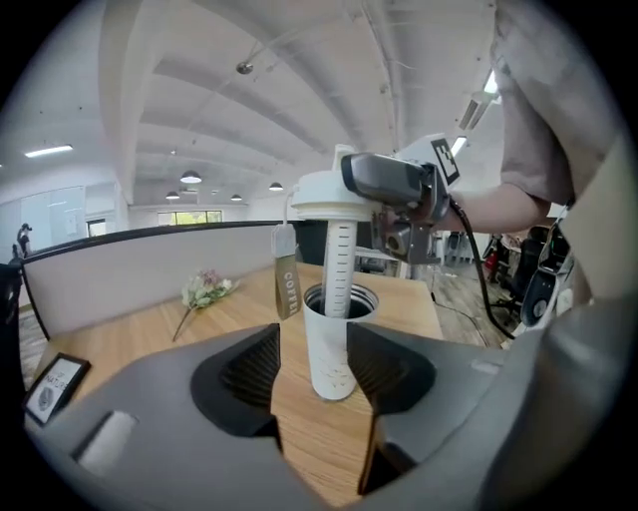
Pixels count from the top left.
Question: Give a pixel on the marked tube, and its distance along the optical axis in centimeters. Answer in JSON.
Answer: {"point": [341, 264], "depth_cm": 13.4}

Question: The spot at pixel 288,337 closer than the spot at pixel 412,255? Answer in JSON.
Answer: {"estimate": false}

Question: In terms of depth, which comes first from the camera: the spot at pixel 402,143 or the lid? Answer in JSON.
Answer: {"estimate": "lid"}

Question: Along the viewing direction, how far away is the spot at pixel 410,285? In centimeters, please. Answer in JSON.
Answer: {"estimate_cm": 56.8}

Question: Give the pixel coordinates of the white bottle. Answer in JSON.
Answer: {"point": [329, 348]}

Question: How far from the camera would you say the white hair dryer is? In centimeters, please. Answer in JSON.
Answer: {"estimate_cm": null}

